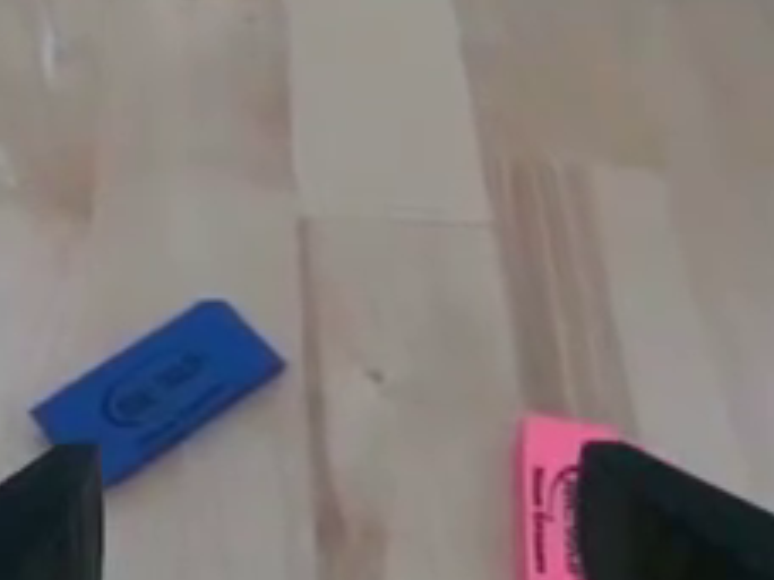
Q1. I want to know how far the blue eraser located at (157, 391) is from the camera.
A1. I'd say 21.8 centimetres.

